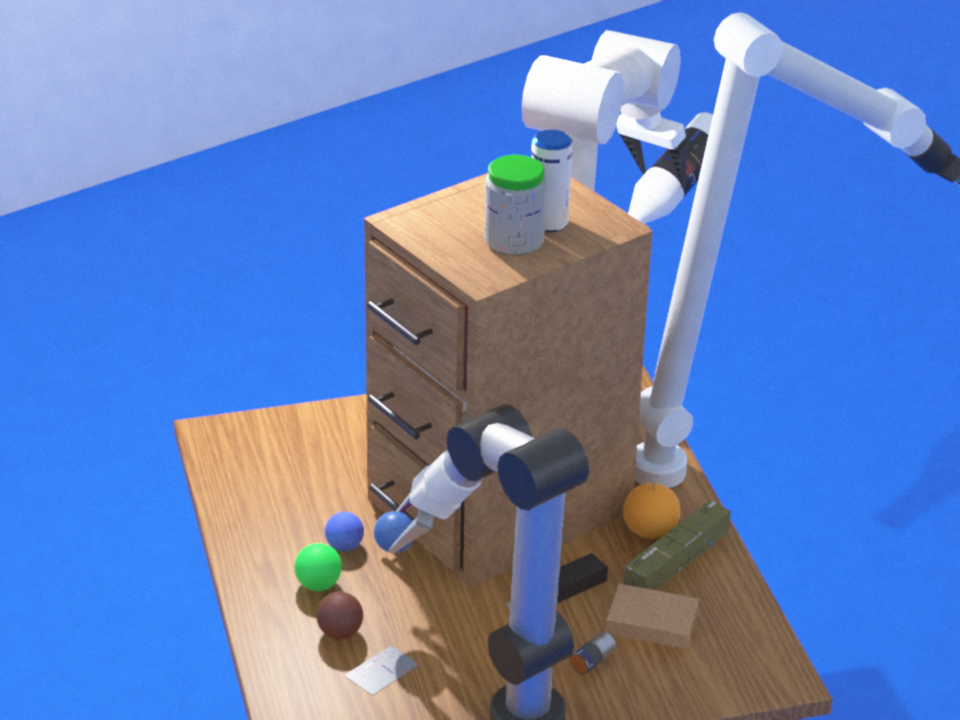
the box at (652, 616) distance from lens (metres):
3.1
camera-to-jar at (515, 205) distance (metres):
3.0
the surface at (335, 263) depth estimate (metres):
5.1
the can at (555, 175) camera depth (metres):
3.0
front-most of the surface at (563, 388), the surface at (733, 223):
surface at (563, 388)
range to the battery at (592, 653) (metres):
3.0
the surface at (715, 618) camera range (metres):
3.2
